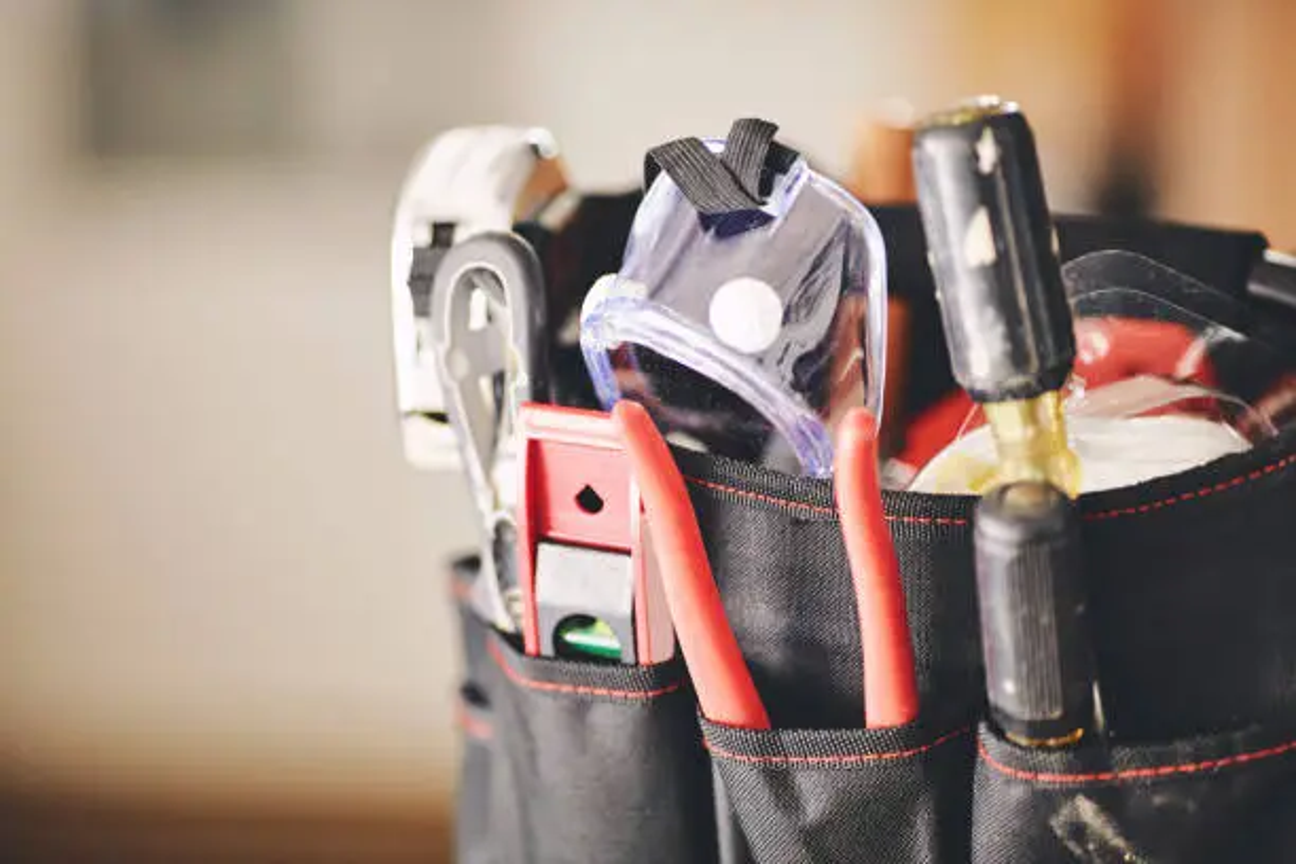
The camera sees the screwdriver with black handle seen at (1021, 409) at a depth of 0.540 m.
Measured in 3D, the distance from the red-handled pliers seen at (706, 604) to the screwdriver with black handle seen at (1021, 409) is 0.106 m.
